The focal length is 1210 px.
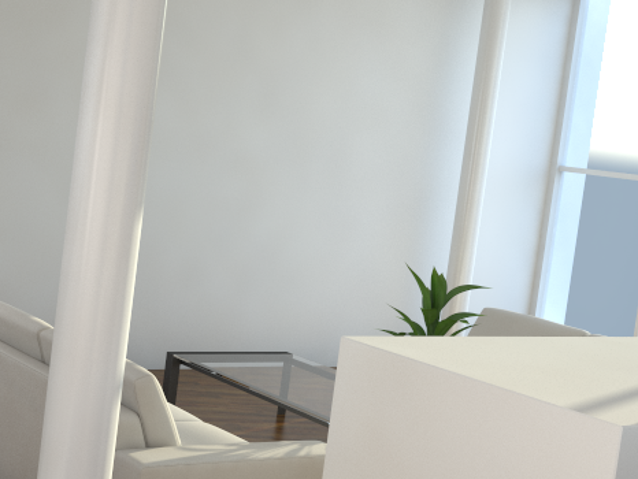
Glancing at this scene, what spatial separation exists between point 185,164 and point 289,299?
1.04 meters

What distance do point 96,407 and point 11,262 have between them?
3.45 m

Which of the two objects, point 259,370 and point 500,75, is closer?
point 259,370

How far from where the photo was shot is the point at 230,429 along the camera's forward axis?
5.22 meters

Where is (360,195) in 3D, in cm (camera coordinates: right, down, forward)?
(23, -25, 695)

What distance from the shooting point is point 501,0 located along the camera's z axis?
7.02m

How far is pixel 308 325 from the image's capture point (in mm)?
6850

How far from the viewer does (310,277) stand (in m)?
6.81

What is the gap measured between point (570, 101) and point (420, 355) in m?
5.51

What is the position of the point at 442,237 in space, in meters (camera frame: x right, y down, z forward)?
(0.73, -0.01, 7.42)

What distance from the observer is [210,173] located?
20.6 feet

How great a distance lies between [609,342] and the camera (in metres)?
3.28

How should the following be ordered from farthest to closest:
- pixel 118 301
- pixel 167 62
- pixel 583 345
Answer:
pixel 167 62
pixel 583 345
pixel 118 301

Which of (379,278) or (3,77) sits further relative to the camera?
(379,278)

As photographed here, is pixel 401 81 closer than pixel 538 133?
Yes

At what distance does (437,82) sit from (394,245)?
0.99 m

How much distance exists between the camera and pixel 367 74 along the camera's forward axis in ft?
22.5

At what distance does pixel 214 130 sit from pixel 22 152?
1.09m

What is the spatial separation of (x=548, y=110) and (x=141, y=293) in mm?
3109

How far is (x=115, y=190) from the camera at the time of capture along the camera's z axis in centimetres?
229

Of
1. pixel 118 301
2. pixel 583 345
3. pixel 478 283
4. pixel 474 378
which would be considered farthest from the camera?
pixel 478 283

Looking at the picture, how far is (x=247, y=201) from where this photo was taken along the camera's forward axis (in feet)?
21.2

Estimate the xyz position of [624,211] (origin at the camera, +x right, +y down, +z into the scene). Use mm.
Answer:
(1827, -172, 7570)
